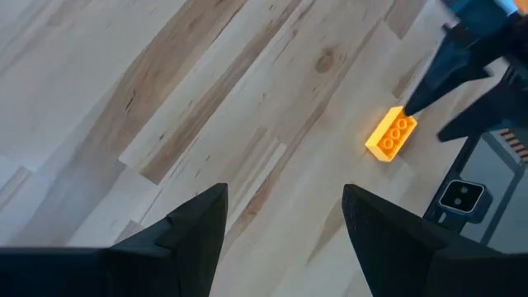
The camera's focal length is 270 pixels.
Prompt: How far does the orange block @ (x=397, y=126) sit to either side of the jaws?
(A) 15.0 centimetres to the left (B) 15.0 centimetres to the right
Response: B

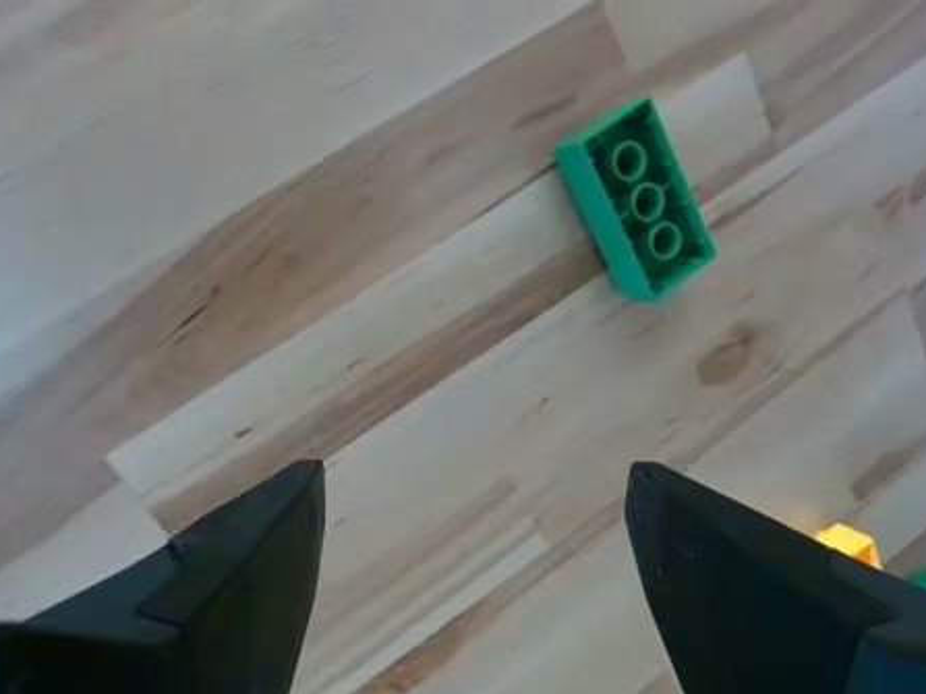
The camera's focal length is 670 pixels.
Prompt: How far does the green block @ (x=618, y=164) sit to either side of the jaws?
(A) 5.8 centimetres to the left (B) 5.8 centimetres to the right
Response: B

